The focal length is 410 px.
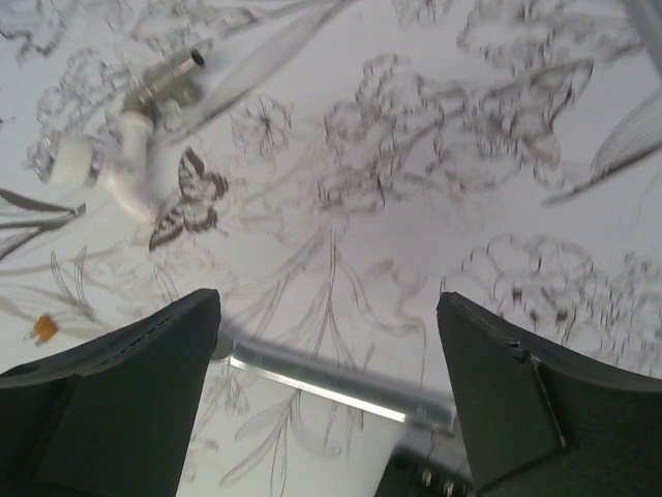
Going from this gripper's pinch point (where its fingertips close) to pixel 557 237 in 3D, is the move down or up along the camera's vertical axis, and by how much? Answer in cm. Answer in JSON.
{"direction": "up", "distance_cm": 2.7}

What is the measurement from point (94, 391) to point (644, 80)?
14.60 inches

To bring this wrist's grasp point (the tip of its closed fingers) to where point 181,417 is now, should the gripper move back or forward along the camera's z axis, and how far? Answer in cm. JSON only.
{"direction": "back", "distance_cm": 3.5}

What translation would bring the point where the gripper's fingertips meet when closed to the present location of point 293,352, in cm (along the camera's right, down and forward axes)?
(-2.2, 5.1, 12.7)

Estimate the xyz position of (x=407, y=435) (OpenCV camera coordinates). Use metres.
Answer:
(0.045, 0.114, 0.249)

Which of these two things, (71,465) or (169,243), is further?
(169,243)

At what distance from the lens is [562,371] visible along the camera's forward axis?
0.076m

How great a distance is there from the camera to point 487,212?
0.919ft

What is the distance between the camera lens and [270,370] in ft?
0.884

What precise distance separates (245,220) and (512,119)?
8.37 inches

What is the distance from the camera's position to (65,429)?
6.5 cm

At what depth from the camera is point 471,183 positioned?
0.288 m

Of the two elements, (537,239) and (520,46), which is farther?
(520,46)

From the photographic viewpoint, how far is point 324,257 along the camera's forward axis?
0.959ft

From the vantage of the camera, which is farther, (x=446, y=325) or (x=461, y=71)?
(x=461, y=71)

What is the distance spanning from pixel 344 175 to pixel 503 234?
0.396 feet

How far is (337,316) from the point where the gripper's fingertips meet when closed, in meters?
0.132

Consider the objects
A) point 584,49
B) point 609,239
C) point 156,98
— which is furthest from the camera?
point 156,98

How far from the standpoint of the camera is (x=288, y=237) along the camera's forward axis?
11.88 inches

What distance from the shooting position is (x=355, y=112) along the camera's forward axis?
1.058 ft

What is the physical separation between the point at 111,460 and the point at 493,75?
13.18 inches

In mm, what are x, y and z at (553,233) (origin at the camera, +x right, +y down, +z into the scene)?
(146, -11, 268)

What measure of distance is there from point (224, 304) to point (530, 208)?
0.737 ft

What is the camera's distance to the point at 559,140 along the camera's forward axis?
0.286m

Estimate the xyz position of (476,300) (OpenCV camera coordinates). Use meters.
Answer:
(0.093, 0.033, 0.265)

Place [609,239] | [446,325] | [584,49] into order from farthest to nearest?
[584,49], [609,239], [446,325]

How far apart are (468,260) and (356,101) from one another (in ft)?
0.505
